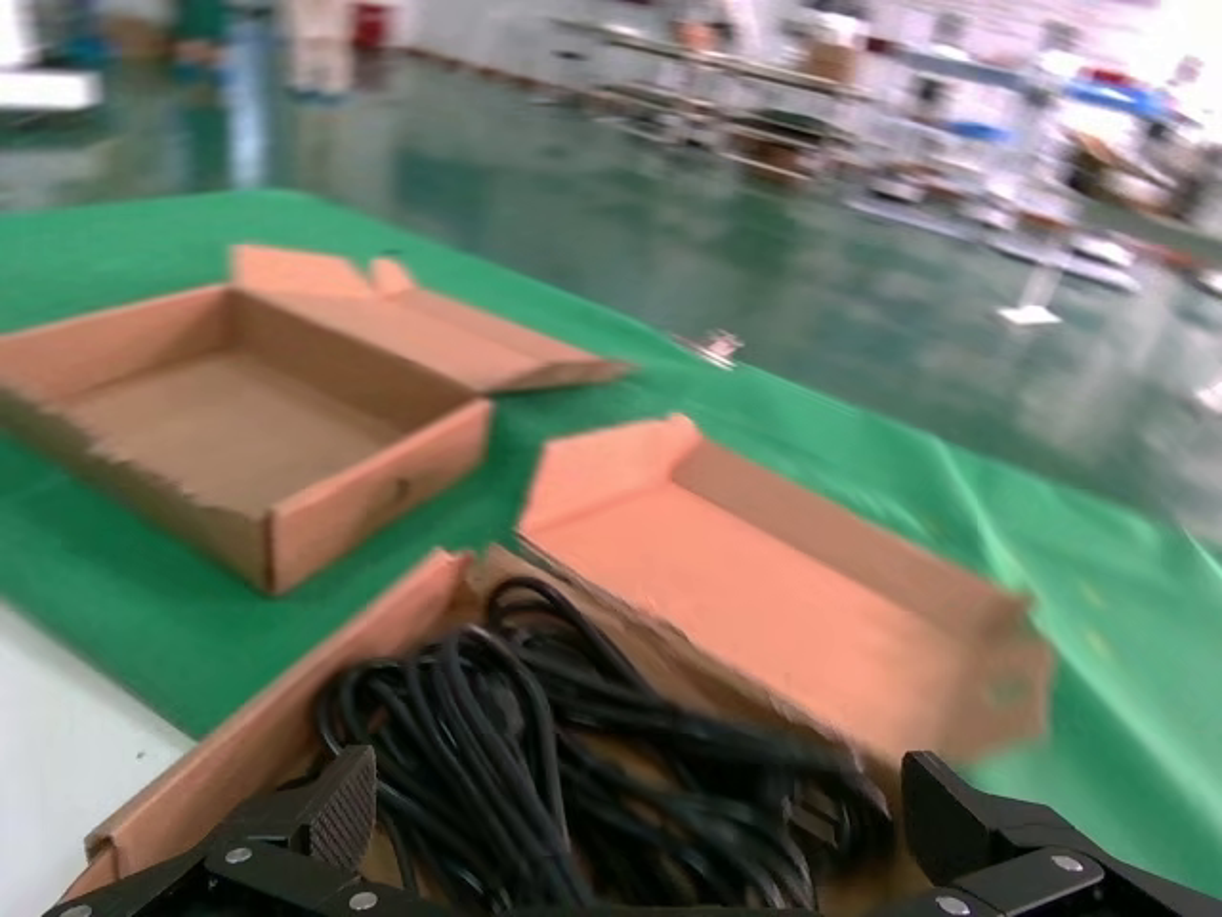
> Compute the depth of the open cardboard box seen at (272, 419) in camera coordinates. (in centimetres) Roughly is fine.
Depth: 50 cm.
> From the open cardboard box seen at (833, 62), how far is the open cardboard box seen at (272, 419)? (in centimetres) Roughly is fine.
Approximately 449 cm.
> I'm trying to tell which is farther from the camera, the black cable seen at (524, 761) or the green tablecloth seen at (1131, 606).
The green tablecloth is further away.
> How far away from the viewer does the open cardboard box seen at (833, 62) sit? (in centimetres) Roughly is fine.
Approximately 413 cm.
